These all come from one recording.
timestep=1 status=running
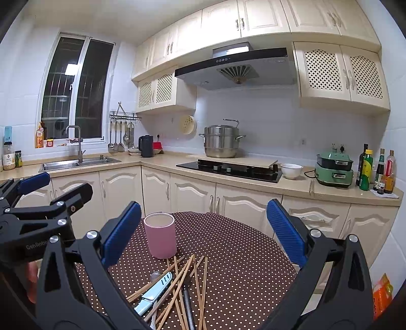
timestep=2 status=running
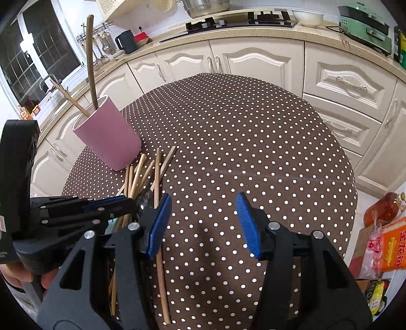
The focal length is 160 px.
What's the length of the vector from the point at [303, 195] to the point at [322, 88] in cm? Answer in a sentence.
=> The point at [303, 195] and the point at [322, 88] sit about 54.7 centimeters from each other.
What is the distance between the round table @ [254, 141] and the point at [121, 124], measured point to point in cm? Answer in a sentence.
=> From the round table @ [254, 141] to the point at [121, 124] it is 20.1 centimeters.
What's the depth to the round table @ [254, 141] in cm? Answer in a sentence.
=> The round table @ [254, 141] appears at a camera distance of 20.7 centimeters.
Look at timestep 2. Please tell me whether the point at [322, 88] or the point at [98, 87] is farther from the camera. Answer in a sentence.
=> Comparing how far the point at [322, 88] and the point at [98, 87] are from the camera, the farther is the point at [98, 87].
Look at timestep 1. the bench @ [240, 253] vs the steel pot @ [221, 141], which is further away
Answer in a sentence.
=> Measured from the camera, the farther of the bench @ [240, 253] and the steel pot @ [221, 141] is the steel pot.
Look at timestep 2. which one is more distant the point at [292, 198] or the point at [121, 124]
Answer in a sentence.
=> Between the point at [292, 198] and the point at [121, 124], the greater distance from the camera belongs to the point at [121, 124].
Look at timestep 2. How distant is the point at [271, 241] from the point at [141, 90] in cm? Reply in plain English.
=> Straight-line distance, the point at [141, 90] to the point at [271, 241]: 141.5 centimeters.
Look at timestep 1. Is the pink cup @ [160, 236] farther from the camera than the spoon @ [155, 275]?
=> yes
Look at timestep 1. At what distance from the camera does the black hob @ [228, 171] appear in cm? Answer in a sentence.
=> Relative to the camera, the black hob @ [228, 171] sits at a depth of 101.3 centimeters.
